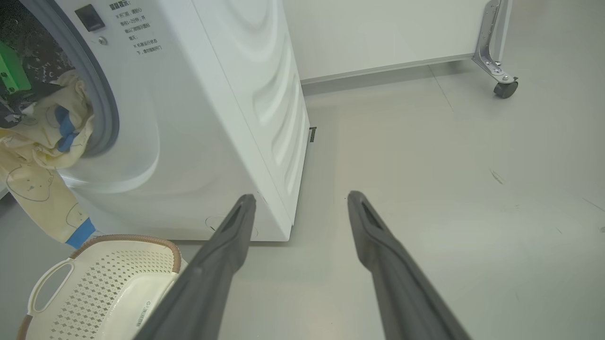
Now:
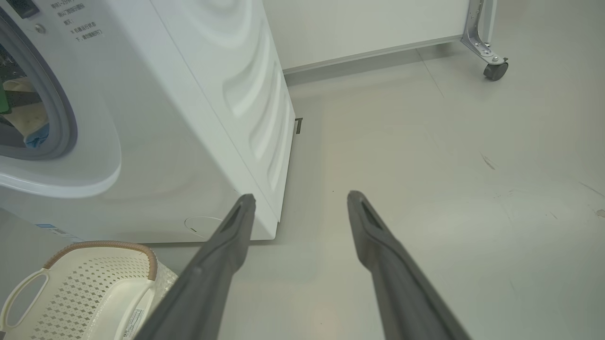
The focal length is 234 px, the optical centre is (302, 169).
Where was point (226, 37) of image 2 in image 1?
[256, 52]
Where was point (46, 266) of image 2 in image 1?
[72, 256]
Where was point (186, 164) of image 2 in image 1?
[216, 165]
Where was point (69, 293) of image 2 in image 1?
[91, 283]
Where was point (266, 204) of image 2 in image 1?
[282, 207]
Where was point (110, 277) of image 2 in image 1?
[129, 270]
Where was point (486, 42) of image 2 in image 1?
[496, 61]
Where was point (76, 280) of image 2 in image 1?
[98, 271]
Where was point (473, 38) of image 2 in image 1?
[484, 56]
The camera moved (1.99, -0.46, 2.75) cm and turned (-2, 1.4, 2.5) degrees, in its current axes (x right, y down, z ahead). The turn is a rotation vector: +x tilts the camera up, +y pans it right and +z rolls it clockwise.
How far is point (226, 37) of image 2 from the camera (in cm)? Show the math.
Match in image 1: (256, 52)
Lens distortion: small
Without the rotation = (256, 52) rotated by (2, -1.4, -2.5) degrees = (244, 43)
Shift in x = 244 - 226 = 18 px
Pixels from centre = 244 - 302 = -58 px
Depth = (focal length · move right - pixels from centre · move ahead) / shift = (234 · 1.99 - (-58) · 2.75) / 18 = (465.66 - (-159.5)) / 18 = 625.16 / 18 = 34.7 cm
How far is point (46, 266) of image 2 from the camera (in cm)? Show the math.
Match in image 1: (72, 256)
Lens distortion: too large to triangulate
Estimated depth ≈ 41.5 cm
